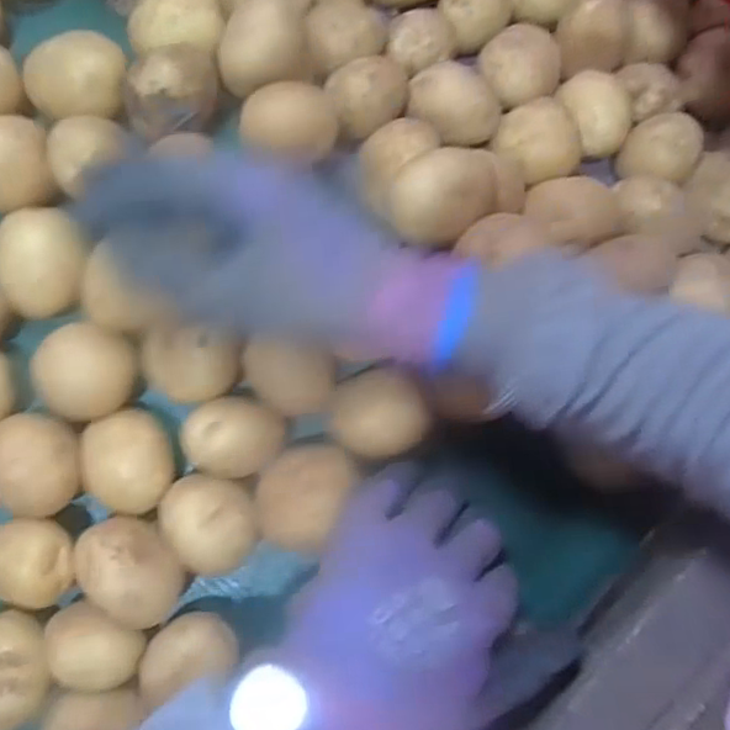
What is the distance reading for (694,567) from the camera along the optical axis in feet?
1.17

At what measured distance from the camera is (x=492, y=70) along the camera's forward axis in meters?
0.47

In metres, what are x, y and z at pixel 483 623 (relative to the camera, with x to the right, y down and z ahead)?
(0.049, 0.111, 0.326)

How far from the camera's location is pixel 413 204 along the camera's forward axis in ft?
1.29

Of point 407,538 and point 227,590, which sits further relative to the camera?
point 227,590

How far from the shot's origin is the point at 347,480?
0.36m

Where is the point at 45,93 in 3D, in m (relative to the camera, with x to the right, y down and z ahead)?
(-0.175, -0.149, 0.368)

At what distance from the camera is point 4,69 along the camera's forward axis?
0.37 m

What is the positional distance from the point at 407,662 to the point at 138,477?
157 mm

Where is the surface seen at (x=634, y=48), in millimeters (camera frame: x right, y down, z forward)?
(173, -209, 506)

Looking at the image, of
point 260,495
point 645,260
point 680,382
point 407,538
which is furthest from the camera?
point 645,260

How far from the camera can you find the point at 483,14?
1.572 ft

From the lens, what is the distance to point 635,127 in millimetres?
485

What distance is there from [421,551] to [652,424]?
107 millimetres

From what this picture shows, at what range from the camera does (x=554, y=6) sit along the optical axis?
0.51 m

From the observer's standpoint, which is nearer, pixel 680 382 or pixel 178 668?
pixel 680 382

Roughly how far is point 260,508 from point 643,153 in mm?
319

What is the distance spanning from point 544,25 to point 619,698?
0.41 meters

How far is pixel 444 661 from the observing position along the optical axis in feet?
1.02

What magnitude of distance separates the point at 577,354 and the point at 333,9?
0.935 ft

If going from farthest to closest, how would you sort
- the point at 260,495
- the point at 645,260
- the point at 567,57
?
the point at 567,57 > the point at 645,260 > the point at 260,495

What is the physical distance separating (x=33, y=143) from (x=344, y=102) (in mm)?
182

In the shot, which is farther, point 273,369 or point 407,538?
point 273,369
